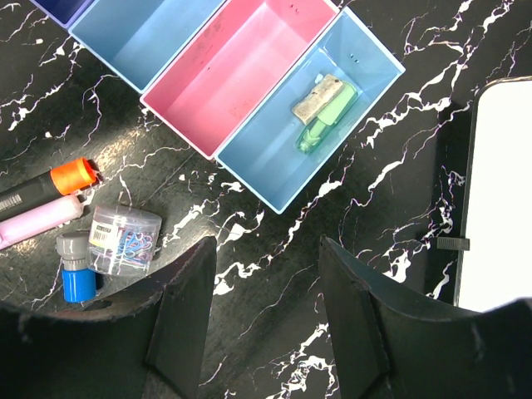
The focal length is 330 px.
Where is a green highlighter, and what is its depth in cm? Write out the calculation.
Position in the image: (335, 110)
Edge pixels: (300, 151), (353, 86)
Apparent size = √((353 − 300)² + (151 − 86)²) = 84 px
Real size ≈ 8.5 cm
Depth = focal length × real size / apparent size = 330 × 8.5 / 84 = 33.4 cm
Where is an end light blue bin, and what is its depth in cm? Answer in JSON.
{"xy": [261, 154], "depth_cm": 34.0}
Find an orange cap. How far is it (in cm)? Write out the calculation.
Position in the image: (76, 174)
Edge pixels: (54, 184), (92, 169)
Apparent size = √((92 − 54)² + (184 − 169)²) = 41 px
Real size ≈ 3.7 cm
Depth = focal length × real size / apparent size = 330 × 3.7 / 41 = 29.8 cm
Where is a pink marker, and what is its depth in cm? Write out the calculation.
Position in the image: (37, 220)
Edge pixels: (33, 208), (43, 231)
Apparent size = √((43 − 33)² + (231 − 208)²) = 25 px
Real size ≈ 2.4 cm
Depth = focal length × real size / apparent size = 330 × 2.4 / 25 = 31.7 cm
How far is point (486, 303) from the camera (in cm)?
33.3
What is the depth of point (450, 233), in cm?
37.3
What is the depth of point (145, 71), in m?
0.322
